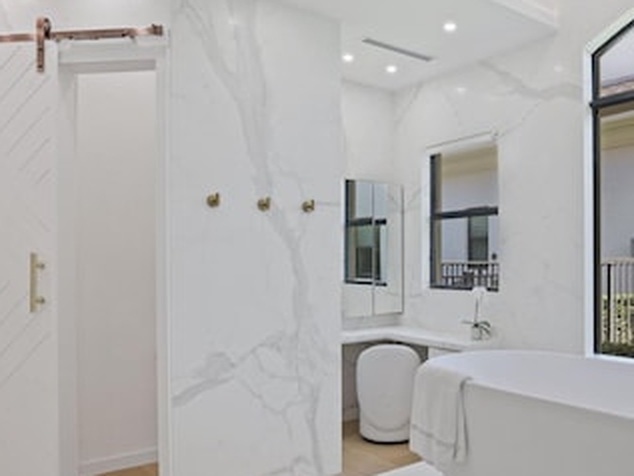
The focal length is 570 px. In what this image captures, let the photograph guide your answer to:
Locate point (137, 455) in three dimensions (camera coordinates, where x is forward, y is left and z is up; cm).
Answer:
(382, 108, -136)

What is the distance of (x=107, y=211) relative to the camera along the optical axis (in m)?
3.89

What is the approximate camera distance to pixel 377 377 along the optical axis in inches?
153

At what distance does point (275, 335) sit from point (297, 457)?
0.69 meters

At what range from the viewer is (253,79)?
319cm

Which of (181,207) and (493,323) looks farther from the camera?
(493,323)

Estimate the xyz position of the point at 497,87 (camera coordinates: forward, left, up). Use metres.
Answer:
(3.84, -1.26, 1.04)

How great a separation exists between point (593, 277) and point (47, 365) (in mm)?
2966

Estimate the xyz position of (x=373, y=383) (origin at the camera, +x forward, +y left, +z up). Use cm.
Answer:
(389, -40, -100)

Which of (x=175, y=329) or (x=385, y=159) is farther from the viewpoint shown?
(x=385, y=159)

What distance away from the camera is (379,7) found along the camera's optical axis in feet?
10.7

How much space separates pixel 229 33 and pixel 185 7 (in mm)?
231

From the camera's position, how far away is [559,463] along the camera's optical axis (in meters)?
1.81

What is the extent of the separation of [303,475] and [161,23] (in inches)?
96.7

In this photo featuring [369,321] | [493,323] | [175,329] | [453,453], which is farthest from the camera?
[369,321]

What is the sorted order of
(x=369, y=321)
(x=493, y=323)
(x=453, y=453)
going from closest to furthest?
(x=453, y=453)
(x=493, y=323)
(x=369, y=321)

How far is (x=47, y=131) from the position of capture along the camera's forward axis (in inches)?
123

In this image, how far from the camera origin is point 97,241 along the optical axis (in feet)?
12.6

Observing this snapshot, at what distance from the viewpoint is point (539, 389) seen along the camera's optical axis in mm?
2608

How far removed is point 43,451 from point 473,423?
2.10 m

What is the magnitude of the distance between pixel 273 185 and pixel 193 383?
1104 mm

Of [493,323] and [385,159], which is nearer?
[493,323]

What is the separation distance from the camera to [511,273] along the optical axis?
3.67 meters
